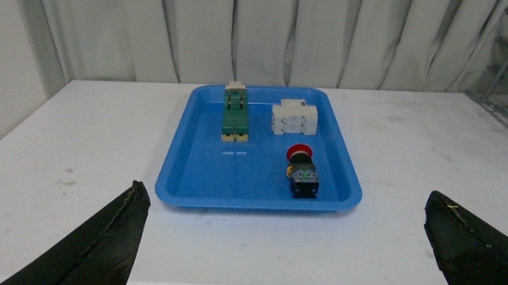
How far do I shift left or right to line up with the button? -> Right by 6.1 cm
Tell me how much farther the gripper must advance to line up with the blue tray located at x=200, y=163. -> Roughly 33.9 cm
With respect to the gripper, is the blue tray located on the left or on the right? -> Left
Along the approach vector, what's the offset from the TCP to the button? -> Roughly 28.0 cm
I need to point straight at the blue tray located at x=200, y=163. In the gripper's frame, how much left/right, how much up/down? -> Left by 8.4 cm, then down by 25.5 cm
